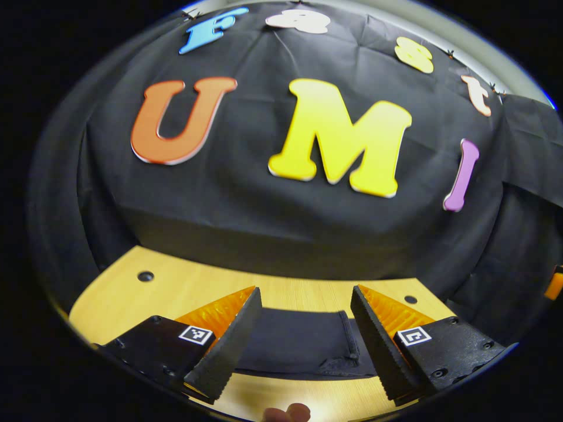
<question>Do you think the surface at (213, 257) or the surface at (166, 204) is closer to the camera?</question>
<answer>the surface at (166, 204)</answer>
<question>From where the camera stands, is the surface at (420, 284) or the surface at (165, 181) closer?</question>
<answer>the surface at (165, 181)</answer>
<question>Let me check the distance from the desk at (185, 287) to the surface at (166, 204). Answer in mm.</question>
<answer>about 257mm</answer>
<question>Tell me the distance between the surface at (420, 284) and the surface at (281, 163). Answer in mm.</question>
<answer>about 713mm</answer>
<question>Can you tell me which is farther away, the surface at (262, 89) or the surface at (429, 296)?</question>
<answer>the surface at (429, 296)</answer>
